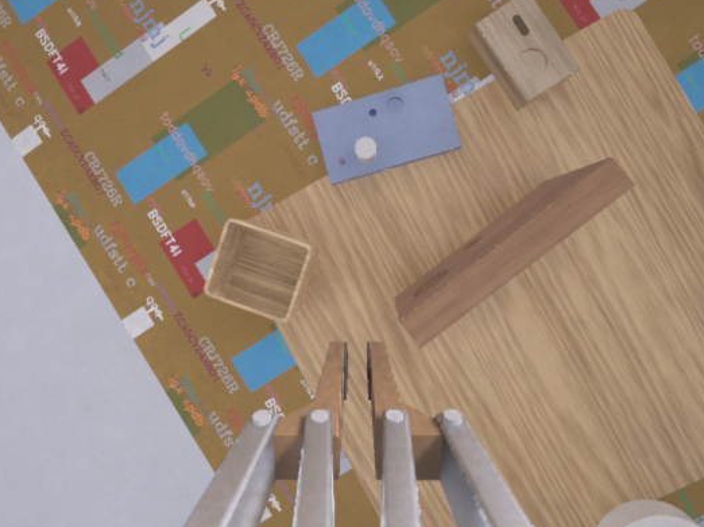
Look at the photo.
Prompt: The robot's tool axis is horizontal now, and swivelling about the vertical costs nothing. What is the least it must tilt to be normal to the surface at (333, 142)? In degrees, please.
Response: 90

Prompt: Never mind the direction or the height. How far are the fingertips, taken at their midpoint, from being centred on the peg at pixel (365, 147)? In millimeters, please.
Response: 120

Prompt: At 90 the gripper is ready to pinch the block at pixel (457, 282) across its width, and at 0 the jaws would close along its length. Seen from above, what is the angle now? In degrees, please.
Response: 38

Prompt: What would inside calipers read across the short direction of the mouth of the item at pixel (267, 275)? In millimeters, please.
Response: 57

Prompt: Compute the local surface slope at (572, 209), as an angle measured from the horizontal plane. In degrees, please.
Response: 0

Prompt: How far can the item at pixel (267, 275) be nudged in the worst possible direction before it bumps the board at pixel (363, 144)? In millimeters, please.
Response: 52

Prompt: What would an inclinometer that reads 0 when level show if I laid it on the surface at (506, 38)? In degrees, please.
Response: 0

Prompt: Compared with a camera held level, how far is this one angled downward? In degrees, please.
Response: 84

